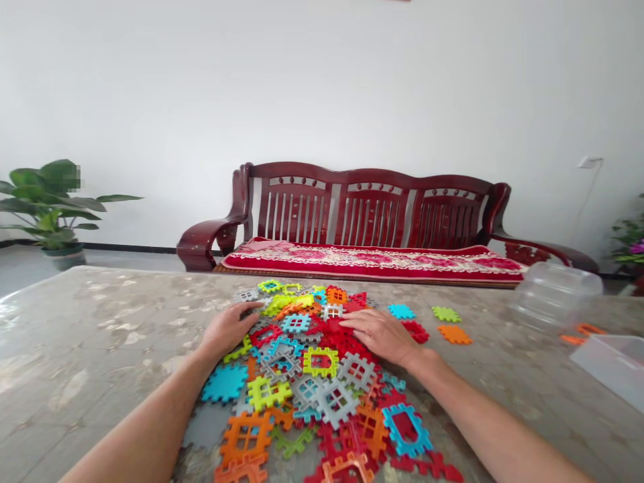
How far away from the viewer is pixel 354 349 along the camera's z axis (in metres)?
0.369

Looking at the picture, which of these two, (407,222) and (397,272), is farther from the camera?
(407,222)

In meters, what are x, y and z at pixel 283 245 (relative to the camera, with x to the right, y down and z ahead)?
(-0.235, 0.029, 1.293)

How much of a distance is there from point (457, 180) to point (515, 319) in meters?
1.204

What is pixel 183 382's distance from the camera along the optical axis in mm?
267

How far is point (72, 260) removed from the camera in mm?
1459

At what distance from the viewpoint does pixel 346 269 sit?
3.107 ft

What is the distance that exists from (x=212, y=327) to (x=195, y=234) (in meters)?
0.633

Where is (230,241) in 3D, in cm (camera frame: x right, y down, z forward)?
(-50.3, -0.1, 115.6)

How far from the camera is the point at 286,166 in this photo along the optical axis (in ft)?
4.180

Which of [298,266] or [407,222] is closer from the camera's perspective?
[298,266]

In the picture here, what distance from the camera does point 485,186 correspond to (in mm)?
1379

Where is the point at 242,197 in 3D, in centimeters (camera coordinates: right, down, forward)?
(-47.6, -35.0, 126.4)

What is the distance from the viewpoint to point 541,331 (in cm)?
48.5

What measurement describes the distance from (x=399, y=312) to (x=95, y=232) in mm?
1867

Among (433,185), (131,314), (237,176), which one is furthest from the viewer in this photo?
(433,185)

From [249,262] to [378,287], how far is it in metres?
0.600

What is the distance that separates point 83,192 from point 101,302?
150.3cm

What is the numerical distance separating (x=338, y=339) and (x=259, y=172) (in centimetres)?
124.0

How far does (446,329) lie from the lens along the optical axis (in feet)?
1.523

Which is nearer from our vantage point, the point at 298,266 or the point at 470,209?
the point at 298,266

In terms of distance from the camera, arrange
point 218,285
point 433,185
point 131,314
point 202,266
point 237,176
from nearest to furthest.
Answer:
point 131,314, point 218,285, point 202,266, point 237,176, point 433,185

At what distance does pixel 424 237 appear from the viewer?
4.724 feet
